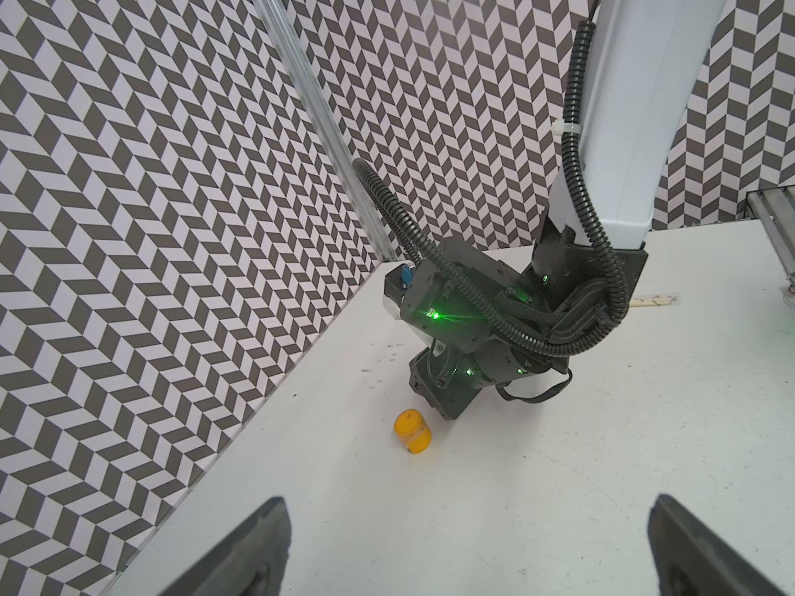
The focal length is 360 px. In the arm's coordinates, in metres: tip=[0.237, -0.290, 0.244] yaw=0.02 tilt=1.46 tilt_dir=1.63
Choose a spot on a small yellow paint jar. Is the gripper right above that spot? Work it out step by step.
Small yellow paint jar: pixel (411, 427)
Spot straight below the gripper: below the image
Error right in the image ≈ -0.120 m
Error up in the image ≈ 0.202 m
Image right, in the arm's axes = (cos(yaw), sin(yaw)) = (cos(0.02), sin(0.02)) = (1.000, 0.020)
Image up, in the arm's axes = (-sin(yaw), cos(yaw)) = (-0.020, 1.000)
Move = error right × image right + error up × image up = -0.120 × (1.000, 0.020) + 0.202 × (-0.020, 1.000) = (-0.124, 0.200) m
New position = tip + move = (0.237, -0.290) + (-0.124, 0.200) = (0.113, -0.090) m
Length of the move = √((-0.124)² + 0.200²) = 0.235 m
Lined up (within 0.02 m)? 0.235 ≥ 0.02, so no
